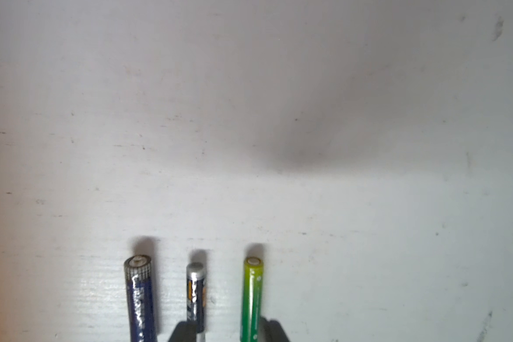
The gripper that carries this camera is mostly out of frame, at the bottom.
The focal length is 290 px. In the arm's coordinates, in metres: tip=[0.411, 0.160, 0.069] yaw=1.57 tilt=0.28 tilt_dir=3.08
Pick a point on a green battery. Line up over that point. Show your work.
Green battery: at (252, 298)
Going straight down, the gripper lands at: (222, 254)
Gap right in the picture ~ 0.015 m
Gap up in the picture ~ -0.018 m
Picture right, in the arm's axes = (cos(yaw), sin(yaw)) = (cos(1.57), sin(1.57)) = (0.001, 1.000)
Picture up, in the arm's axes = (-sin(yaw), cos(yaw)) = (-1.000, 0.001)
Move = gap right * picture right + gap up * picture up = 0.015 * (0.001, 1.000) + (-0.018) * (-1.000, 0.001) = (0.018, 0.015) m
Target = tip + move = (0.411, 0.160) + (0.018, 0.015) = (0.429, 0.175) m
Distance to move = sqrt(0.018**2 + 0.015**2) = 0.023 m
Lined up already (within 0.02 m)? 0.023 >= 0.02, so no
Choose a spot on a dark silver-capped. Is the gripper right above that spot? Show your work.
Dark silver-capped: at (197, 294)
Going straight down, the gripper lands at: (222, 254)
Gap right in the picture ~ -0.012 m
Gap up in the picture ~ -0.016 m
Picture right, in the arm's axes = (cos(yaw), sin(yaw)) = (cos(1.57), sin(1.57)) = (0.001, 1.000)
Picture up, in the arm's axes = (-sin(yaw), cos(yaw)) = (-1.000, 0.001)
Move = gap right * picture right + gap up * picture up = -0.012 * (0.001, 1.000) + (-0.016) * (-1.000, 0.001) = (0.016, -0.012) m
Target = tip + move = (0.411, 0.160) + (0.016, -0.012) = (0.427, 0.148) m
Distance to move = sqrt(0.016**2 + (-0.012)**2) = 0.02000 m
Lined up (within 0.02 m)? 0.02000 >= 0.02, so no
